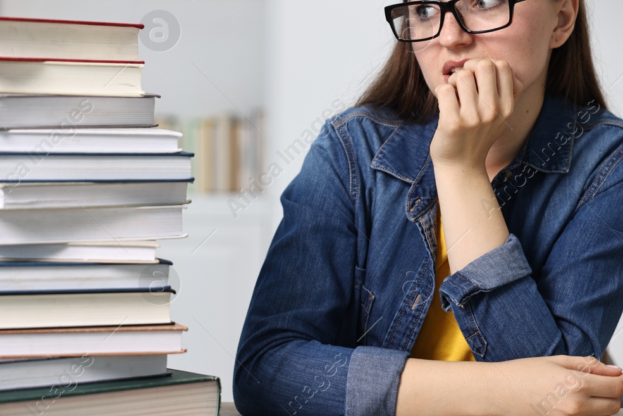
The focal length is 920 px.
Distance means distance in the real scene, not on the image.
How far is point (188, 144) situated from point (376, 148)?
1818 millimetres

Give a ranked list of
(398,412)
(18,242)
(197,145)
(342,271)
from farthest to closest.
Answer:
(197,145) → (342,271) → (398,412) → (18,242)

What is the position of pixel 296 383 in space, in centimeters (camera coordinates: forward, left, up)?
(108, 2, -20)

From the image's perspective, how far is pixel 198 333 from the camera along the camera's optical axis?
122 inches

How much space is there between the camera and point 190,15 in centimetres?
328

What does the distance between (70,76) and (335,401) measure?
464 mm

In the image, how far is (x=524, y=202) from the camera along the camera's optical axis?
4.40ft

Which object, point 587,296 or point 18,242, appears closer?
point 18,242

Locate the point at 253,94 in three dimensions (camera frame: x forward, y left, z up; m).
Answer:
(3.34, 0.21, 0.41)

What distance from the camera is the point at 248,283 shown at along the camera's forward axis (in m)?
3.14

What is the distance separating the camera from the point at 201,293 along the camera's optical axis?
10.2 feet

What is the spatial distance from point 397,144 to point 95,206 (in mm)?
653

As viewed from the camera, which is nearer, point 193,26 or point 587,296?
point 587,296

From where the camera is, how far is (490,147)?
1.34m

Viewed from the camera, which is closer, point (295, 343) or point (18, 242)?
point (18, 242)

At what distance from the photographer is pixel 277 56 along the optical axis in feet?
9.60

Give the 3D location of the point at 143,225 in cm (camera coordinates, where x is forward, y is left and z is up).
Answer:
(88, 16, -2)

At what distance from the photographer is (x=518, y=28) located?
4.26ft

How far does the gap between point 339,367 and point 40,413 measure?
37 centimetres

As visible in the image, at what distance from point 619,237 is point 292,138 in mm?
1754

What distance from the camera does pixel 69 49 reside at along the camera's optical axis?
87 centimetres

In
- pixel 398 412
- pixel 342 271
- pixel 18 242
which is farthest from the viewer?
pixel 342 271

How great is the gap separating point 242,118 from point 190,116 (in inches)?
7.6
